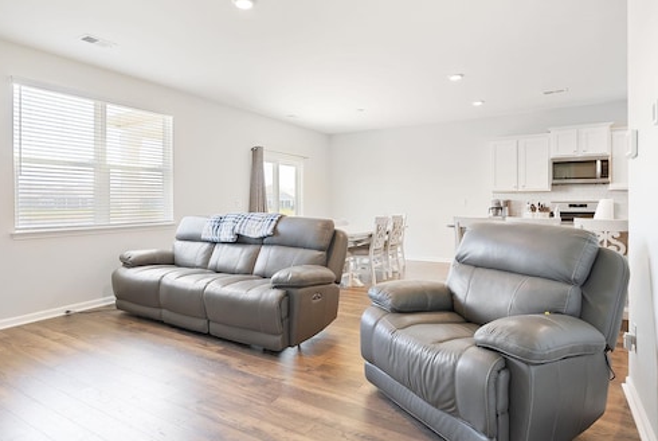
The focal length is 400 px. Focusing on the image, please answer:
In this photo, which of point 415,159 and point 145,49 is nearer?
point 145,49

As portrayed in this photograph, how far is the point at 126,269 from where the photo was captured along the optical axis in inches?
156

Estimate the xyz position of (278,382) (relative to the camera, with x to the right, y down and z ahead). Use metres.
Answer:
(-0.32, 1.01, 2.54)

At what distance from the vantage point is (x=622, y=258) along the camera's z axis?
77.1 inches

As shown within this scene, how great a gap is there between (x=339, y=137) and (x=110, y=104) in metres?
5.12

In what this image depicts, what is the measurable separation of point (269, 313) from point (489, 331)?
1631mm

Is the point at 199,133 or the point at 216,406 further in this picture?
the point at 199,133

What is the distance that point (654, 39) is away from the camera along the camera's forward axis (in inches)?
71.5

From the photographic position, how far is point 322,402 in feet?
7.54

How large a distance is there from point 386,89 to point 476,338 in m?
4.20

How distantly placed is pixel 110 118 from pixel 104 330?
238 centimetres

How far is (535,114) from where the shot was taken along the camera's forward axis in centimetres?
678

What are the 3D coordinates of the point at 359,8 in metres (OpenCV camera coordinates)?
(0.23, -1.66, 3.04)

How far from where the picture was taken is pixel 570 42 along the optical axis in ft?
12.4

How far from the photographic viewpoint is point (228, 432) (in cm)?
199

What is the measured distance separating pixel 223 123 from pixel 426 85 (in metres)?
2.99

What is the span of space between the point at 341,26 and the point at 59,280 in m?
3.72

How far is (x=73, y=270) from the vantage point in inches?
162

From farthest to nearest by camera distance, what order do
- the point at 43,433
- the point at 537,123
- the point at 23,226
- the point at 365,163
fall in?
the point at 365,163, the point at 537,123, the point at 23,226, the point at 43,433

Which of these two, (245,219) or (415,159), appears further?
(415,159)

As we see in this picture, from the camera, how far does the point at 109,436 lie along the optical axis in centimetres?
195

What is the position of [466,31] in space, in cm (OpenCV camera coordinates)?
(121, -167, 349)

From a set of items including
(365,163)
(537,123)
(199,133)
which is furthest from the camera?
(365,163)
